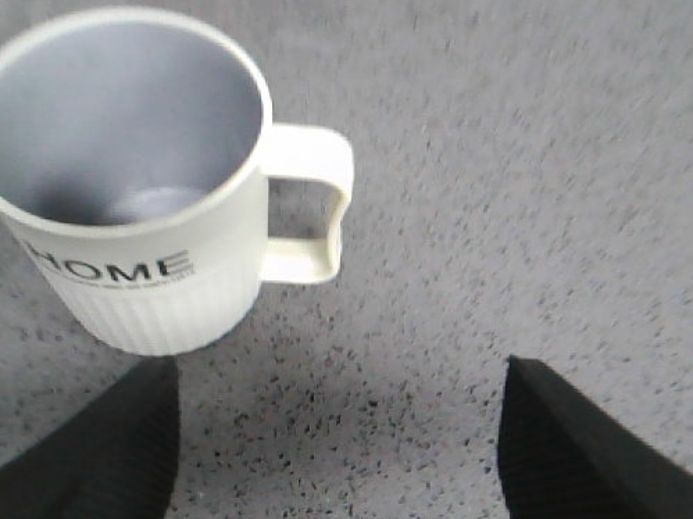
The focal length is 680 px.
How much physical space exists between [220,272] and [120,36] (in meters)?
0.079

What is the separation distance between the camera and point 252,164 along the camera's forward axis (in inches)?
7.20

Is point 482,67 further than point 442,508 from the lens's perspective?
Yes

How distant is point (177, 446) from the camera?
0.113m

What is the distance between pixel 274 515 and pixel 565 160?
0.656 feet

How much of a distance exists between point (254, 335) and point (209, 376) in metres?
0.023

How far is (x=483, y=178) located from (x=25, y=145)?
18.8 cm

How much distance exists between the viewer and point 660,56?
352mm

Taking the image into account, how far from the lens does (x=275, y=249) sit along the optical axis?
0.868 ft

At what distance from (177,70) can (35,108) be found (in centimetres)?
4.5

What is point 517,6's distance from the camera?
36.1 centimetres

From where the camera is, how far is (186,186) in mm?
291

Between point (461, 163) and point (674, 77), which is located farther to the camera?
point (674, 77)

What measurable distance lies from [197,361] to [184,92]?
0.097 metres

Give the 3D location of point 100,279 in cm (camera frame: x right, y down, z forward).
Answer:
(-6.8, 0.6, 19.1)

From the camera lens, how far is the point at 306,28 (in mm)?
341

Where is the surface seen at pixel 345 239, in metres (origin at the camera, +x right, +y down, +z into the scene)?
(-0.001, -0.008, 0.287)

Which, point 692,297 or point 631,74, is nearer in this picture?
point 692,297

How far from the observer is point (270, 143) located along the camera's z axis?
197 mm

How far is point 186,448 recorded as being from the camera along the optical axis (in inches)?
9.41

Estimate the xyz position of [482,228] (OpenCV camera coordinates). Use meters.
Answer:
(0.059, -0.013, 0.295)

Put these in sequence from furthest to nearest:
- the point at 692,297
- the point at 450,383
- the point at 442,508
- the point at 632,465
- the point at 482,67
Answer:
the point at 482,67
the point at 692,297
the point at 450,383
the point at 442,508
the point at 632,465

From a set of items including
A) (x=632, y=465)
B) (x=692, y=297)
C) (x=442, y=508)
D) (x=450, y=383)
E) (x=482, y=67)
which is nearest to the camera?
(x=632, y=465)
